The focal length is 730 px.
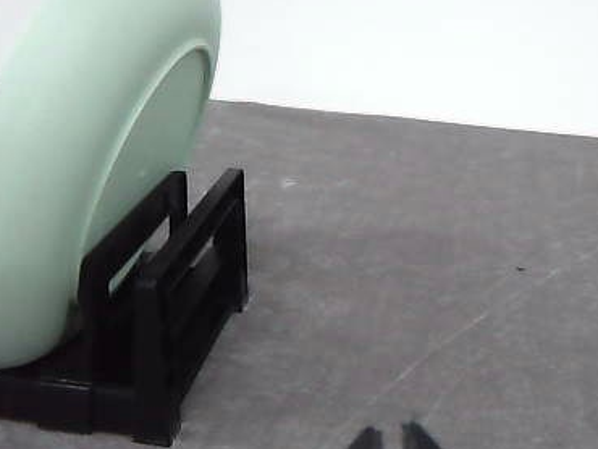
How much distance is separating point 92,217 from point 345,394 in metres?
0.139

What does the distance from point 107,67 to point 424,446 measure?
0.579 ft

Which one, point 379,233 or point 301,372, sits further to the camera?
point 379,233

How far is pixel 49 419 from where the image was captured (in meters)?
0.314

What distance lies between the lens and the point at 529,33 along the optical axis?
66.1cm

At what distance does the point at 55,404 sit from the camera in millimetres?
311

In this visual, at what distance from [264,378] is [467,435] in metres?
0.099

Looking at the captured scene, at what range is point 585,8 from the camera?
25.31 inches

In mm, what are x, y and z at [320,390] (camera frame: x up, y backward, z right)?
(-77, -338, 10)

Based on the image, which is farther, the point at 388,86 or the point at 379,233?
the point at 388,86

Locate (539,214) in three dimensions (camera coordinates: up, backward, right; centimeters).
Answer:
(0.8, -52.1, 17.5)

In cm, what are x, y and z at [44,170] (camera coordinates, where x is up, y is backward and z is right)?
(1.6, -24.0, -7.8)

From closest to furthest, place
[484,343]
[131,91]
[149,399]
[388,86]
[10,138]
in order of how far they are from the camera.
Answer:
[10,138] → [131,91] → [149,399] → [484,343] → [388,86]

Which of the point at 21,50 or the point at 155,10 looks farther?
the point at 155,10

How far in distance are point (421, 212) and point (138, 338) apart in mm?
280

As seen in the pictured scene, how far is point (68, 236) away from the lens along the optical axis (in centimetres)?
26.1

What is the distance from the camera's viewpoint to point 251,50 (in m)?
0.719

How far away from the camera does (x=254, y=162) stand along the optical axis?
23.44 inches

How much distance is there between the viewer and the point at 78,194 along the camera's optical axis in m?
0.255

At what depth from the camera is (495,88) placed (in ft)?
2.253

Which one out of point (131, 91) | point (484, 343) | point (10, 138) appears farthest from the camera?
point (484, 343)

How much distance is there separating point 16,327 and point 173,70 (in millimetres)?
113

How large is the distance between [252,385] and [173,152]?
115 millimetres
